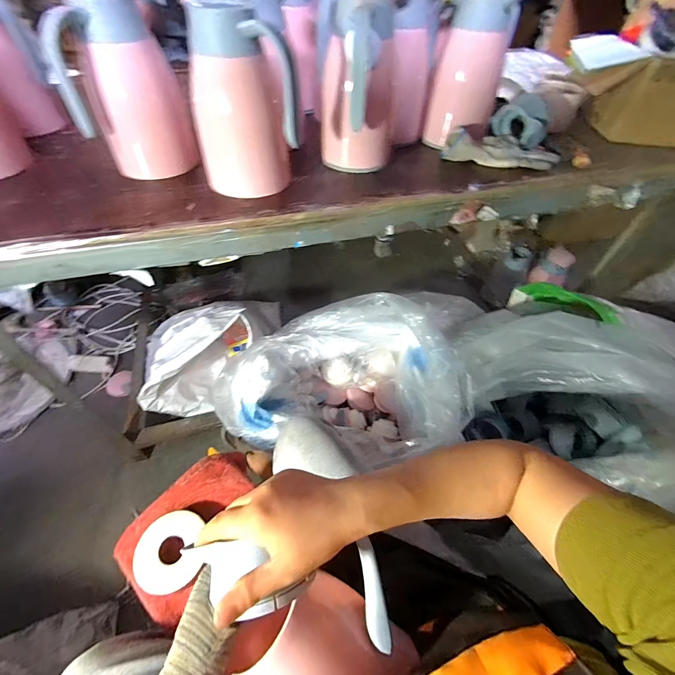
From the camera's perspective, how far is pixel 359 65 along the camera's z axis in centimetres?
49.0

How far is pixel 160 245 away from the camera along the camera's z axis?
0.51 meters

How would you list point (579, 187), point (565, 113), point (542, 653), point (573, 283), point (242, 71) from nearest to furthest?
point (542, 653)
point (242, 71)
point (579, 187)
point (565, 113)
point (573, 283)

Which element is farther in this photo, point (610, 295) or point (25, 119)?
point (610, 295)

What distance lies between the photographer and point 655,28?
653 mm

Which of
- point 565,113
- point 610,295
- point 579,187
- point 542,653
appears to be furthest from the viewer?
point 610,295

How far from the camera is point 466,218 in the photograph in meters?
0.63

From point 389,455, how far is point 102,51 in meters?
0.79

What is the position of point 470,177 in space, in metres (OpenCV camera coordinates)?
(0.280, -0.337, 0.696)

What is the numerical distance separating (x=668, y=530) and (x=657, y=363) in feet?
1.34

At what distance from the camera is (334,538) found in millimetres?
269

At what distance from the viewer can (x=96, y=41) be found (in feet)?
1.52

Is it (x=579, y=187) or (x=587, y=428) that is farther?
(x=587, y=428)

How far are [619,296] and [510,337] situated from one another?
4.506 feet

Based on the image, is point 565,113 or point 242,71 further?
point 565,113

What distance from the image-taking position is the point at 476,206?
0.61m

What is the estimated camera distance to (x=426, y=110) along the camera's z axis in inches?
27.54

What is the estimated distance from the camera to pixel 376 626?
32.2 centimetres

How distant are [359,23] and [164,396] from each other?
942mm

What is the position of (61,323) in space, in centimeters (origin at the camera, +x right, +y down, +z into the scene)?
(-109.1, -5.7, 130.9)

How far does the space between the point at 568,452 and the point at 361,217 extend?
0.71 m

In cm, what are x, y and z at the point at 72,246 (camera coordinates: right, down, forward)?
(-38.4, -13.2, 48.2)

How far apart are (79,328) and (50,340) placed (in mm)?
98
